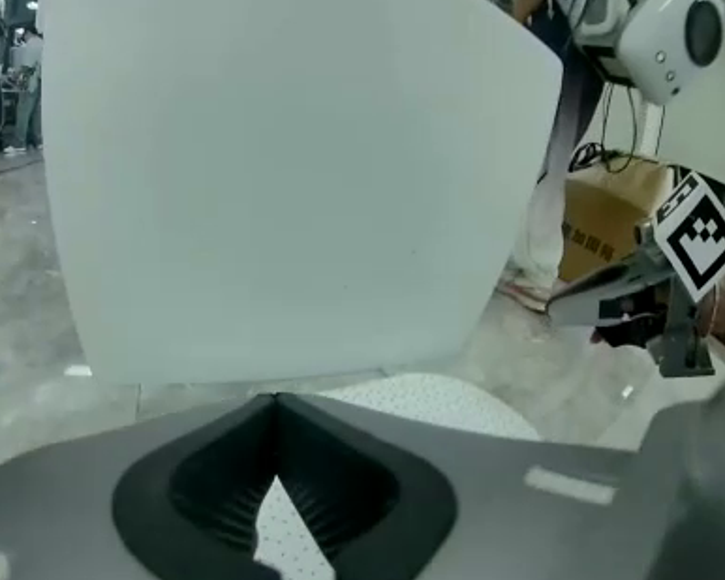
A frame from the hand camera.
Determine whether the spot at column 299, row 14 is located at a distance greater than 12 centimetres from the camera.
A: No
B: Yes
B
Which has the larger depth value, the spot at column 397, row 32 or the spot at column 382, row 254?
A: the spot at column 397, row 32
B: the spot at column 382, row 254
B
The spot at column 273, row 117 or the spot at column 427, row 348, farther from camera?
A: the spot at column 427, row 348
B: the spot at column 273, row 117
A
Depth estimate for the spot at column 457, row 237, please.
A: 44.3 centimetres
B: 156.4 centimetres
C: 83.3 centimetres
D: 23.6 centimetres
A
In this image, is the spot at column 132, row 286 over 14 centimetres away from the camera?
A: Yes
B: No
A
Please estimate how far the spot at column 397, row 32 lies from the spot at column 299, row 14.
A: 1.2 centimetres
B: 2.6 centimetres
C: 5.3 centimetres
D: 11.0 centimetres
D
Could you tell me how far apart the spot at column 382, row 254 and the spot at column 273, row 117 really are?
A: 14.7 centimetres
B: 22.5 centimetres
B
